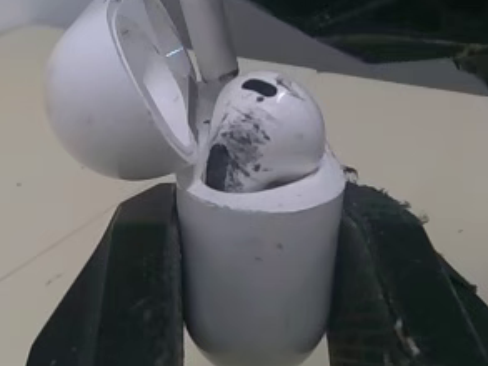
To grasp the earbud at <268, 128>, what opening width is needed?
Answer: 13 mm wide.
